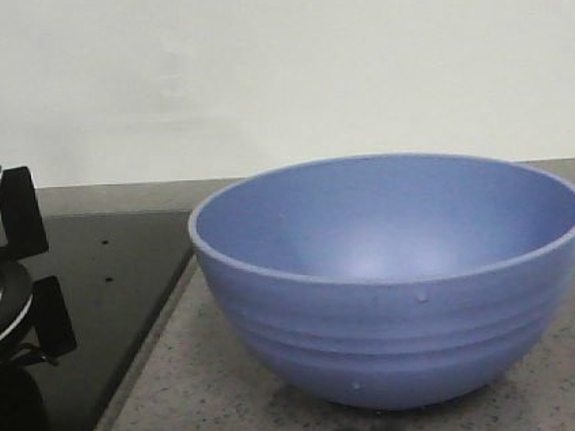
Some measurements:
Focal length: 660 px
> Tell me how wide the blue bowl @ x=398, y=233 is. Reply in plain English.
That'd be about 0.122 m.
